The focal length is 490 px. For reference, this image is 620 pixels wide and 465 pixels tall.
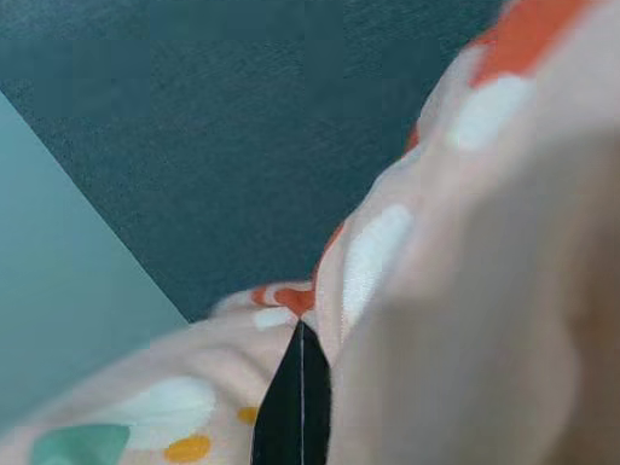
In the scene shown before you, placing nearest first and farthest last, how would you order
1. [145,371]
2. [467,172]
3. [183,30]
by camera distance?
[467,172], [145,371], [183,30]

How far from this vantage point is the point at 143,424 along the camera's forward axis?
0.101 meters

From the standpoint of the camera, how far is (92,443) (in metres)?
0.095

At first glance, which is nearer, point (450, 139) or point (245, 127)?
point (450, 139)

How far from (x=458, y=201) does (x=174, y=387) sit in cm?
7.6

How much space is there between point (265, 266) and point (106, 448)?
0.680 ft

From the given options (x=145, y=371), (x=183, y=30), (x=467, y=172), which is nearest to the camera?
(x=467, y=172)

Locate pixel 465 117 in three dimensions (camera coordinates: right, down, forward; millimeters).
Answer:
(24, -18, 77)

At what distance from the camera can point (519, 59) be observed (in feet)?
0.251

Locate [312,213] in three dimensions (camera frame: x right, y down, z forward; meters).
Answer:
(0.001, -0.011, 0.285)

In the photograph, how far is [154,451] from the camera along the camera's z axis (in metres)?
0.094

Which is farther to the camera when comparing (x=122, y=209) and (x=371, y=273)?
(x=122, y=209)

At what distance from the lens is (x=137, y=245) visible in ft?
0.932

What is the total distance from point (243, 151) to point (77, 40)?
9.1cm

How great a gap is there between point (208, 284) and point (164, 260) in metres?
0.031

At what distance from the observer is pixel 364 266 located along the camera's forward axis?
0.086 meters

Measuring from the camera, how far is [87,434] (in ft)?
0.318

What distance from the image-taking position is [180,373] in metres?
0.115

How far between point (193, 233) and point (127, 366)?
0.159 metres

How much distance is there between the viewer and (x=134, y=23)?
0.730ft

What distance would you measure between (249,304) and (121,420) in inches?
2.17

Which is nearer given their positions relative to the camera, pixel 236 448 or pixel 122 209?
pixel 236 448

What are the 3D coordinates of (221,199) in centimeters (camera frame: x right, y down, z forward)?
(-4.9, -1.8, 27.3)
